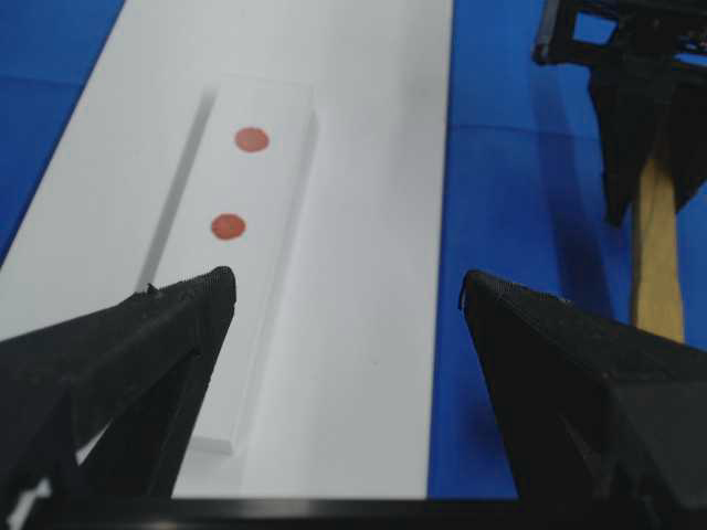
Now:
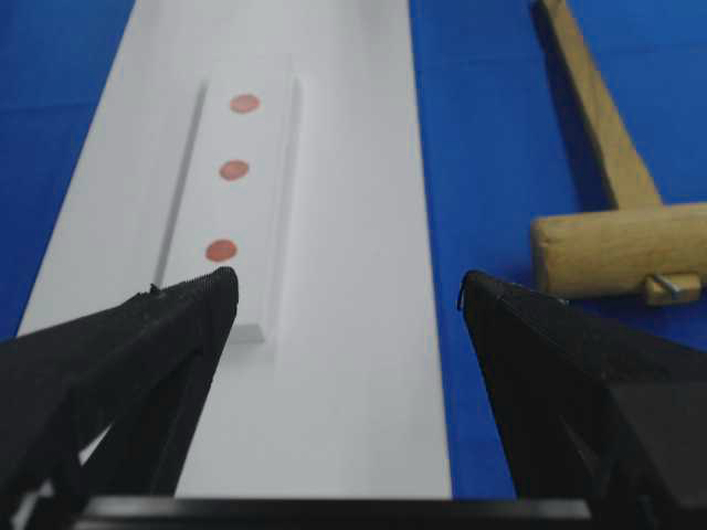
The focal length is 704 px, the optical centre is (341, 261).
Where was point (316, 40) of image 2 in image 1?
[341, 61]
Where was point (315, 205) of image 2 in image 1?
[314, 279]
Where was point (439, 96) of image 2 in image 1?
[468, 163]
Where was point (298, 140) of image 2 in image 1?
[306, 190]
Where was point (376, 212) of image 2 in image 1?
[380, 301]
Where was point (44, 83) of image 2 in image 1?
[24, 50]
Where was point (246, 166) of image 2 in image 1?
[244, 221]
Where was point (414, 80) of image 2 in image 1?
[444, 136]
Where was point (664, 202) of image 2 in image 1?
hidden
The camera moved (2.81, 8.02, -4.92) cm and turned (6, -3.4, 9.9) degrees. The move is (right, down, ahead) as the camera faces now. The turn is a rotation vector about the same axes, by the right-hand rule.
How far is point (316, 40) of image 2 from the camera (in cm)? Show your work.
Same point in image 1: (341, 61)
Lens distortion: small
Without the rotation = (341, 61) rotated by (-6, 3.4, -9.9) degrees = (355, 138)
Parallax in y = 138 - 40 = 98 px
Pixels from centre = 138 - 261 = -123 px
Depth = (focal length * move down - pixels from centre * move ahead) / parallax = (704 * 8.02 - (-123) * (-4.92)) / 98 = (5646.08 - 605.16) / 98 = 5040.92 / 98 = 51.4 cm
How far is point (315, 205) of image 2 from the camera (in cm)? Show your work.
Same point in image 1: (314, 279)
Lens distortion: small
Without the rotation = (314, 279) rotated by (-6, 3.4, -9.9) degrees = (365, 354)
Parallax in y = 354 - 205 = 149 px
Pixels from centre = 354 - 261 = 93 px
Depth = (focal length * move down - pixels from centre * move ahead) / parallax = (704 * 8.02 - 93 * (-4.92)) / 149 = (5646.08 - (-457.56)) / 149 = 6103.64 / 149 = 41.0 cm
